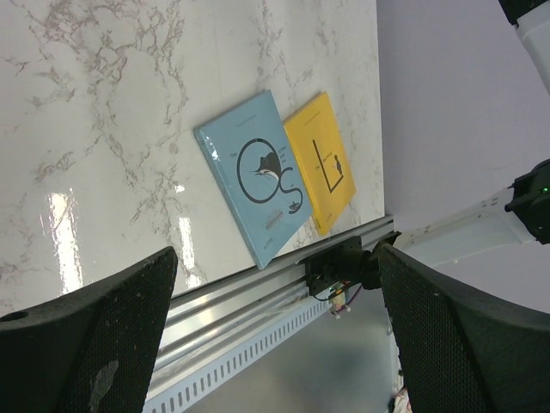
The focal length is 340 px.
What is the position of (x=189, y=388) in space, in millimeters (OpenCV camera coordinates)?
(-109, 219, 403)

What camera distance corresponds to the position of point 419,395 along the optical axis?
10.3 cm

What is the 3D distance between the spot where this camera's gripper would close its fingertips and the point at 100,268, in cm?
24.9

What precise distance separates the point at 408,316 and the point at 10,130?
319 mm

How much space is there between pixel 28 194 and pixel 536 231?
510mm

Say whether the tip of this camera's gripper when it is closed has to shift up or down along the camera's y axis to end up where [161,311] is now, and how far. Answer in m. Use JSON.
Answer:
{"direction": "down", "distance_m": 0.021}

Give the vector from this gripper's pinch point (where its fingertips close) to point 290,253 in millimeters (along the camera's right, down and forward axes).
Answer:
(20, 59, 423)

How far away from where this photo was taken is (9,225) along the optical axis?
26.9 cm

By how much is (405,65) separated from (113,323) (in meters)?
0.885

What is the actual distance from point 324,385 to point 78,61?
641 millimetres

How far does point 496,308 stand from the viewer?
0.077 meters

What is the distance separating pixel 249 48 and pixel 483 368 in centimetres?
48.5

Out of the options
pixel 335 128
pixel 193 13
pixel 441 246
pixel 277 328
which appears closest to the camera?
pixel 193 13

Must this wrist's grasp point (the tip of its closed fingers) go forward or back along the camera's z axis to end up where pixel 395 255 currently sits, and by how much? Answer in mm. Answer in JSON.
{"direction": "back", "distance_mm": 23}

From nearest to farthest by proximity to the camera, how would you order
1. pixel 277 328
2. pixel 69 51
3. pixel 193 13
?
pixel 69 51 < pixel 193 13 < pixel 277 328

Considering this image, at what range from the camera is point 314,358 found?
610mm

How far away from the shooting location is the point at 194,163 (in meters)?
0.406

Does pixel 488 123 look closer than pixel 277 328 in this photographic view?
No

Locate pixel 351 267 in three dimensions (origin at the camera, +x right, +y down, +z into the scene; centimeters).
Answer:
(12.8, 10.6, 60.1)

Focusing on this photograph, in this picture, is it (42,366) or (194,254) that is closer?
(42,366)

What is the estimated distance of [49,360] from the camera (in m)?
0.067

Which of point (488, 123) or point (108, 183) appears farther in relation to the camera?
point (488, 123)

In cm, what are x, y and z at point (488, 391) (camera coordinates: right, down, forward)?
(4.4, 3.8, 7.0)

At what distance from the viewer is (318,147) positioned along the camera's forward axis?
0.587 metres

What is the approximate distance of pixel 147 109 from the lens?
35.7 centimetres

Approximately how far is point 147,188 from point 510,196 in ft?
1.404

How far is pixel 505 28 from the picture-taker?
0.682m
